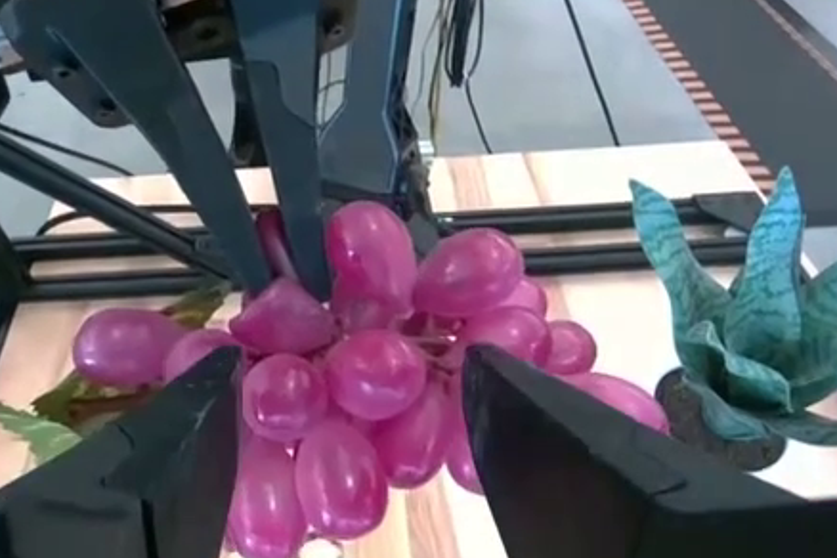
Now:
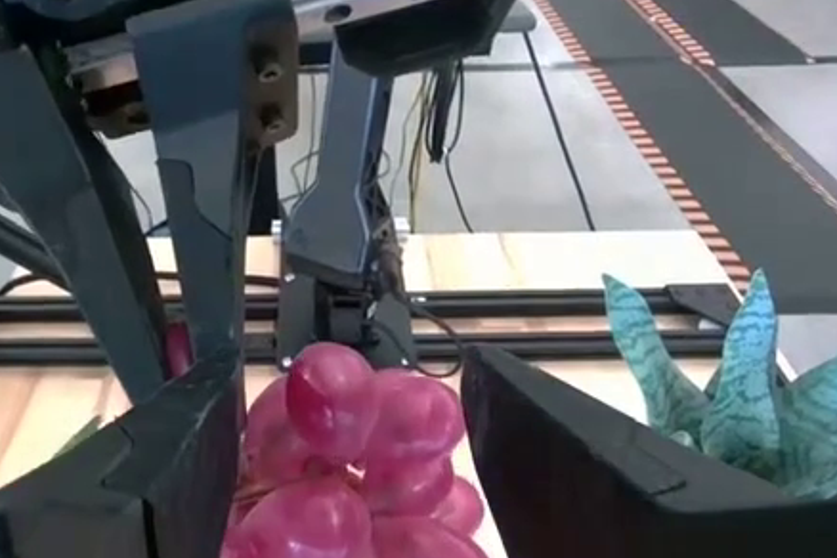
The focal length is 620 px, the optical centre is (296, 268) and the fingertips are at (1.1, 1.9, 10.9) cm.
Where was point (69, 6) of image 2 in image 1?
out of view
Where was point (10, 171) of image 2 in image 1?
[118, 78]
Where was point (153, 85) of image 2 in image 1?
out of view
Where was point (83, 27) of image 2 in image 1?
out of view
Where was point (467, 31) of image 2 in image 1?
out of view
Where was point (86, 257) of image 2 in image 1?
[191, 154]
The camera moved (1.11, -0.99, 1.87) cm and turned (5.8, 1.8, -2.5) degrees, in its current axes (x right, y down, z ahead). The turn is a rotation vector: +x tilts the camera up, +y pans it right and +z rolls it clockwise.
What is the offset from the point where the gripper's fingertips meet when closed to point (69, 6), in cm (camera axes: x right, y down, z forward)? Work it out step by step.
In image 1: out of view, so can't triangulate
Depth by eye ≈ 11.6 cm
Right of the camera = (x - centre x) * depth / focal length = (69 - 296) * 11.6 / 620 = -4.2 cm
Down from the camera = (y - centre y) * depth / focal length = (6 - 268) * 11.6 / 620 = -4.9 cm
From the fingertips = (right, down, depth) - fingertips = (-4.2, -4.9, 11.6) - (1.1, 1.9, 10.9) = (-5.3, -6.8, 0.7) cm
Would closing now pinch that exact spot? no
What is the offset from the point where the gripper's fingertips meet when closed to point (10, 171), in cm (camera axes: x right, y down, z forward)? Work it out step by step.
In image 1: (118, 78)
Lens distortion: small
With the camera's turn undone = (118, 78) rotated by (-5.8, -1.8, 2.5) degrees = (109, 136)
Shift in x = 109 - 10 = 99 px
Pixels from centre = 109 - 296 = -187 px
Depth = (focal length * move right - pixels from centre * move ahead) / shift = (620 * 1.11 - (-187) * 1.87) / 99 = (688.2 - (-349.69)) / 99 = 1037.89 / 99 = 10.5 cm
Right of the camera = (x - centre x) * depth / focal length = (10 - 296) * 10.5 / 620 = -4.8 cm
Down from the camera = (y - centre y) * depth / focal length = (171 - 268) * 10.5 / 620 = -1.6 cm
From the fingertips = (right, down, depth) - fingertips = (-4.8, -1.6, 10.5) - (1.1, 1.9, 10.9) = (-5.9, -3.5, -0.4) cm
Would closing now pinch that exact spot? no
